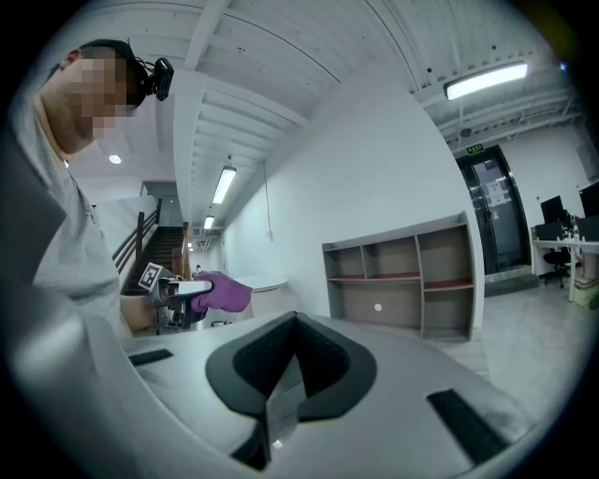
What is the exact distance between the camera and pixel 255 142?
1667 millimetres

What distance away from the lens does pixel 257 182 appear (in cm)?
219.3

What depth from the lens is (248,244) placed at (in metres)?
2.50

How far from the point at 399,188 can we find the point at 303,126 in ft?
4.14

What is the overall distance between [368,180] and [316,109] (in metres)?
1.04

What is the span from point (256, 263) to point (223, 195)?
1.32 metres

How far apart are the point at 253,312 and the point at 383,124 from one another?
1.74 meters

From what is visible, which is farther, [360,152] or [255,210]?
[255,210]

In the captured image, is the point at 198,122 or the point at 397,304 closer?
the point at 397,304

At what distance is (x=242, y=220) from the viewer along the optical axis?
107.87 inches

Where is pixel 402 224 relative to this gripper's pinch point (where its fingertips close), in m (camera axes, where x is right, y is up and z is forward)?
(0.596, 0.128, 0.601)

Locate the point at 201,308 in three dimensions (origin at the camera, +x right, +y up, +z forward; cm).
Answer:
(-22.2, -15.8, 26.1)

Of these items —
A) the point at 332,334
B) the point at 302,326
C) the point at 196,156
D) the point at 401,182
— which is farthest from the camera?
the point at 196,156

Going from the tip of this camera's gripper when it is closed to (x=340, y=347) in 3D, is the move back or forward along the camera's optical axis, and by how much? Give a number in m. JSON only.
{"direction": "back", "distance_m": 0.047}

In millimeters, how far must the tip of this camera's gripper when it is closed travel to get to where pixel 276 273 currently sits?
1727

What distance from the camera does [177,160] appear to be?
4.619 ft

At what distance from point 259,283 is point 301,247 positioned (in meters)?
0.53

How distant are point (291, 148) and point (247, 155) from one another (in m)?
0.80

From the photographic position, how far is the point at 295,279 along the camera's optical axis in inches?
57.83

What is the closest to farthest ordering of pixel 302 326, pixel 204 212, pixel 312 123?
pixel 302 326 → pixel 312 123 → pixel 204 212

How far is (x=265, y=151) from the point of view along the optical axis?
6.081 ft

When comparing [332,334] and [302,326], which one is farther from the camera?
[302,326]

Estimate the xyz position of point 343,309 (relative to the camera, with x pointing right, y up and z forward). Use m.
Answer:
(0.333, -0.559, 1.013)

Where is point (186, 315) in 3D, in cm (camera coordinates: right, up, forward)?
(-26.5, -18.1, 25.1)

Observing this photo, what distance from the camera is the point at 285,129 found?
1552mm

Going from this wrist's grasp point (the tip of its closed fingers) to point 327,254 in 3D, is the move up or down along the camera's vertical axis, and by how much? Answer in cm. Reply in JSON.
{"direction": "down", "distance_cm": 7.3}

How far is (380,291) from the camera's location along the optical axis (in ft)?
2.63
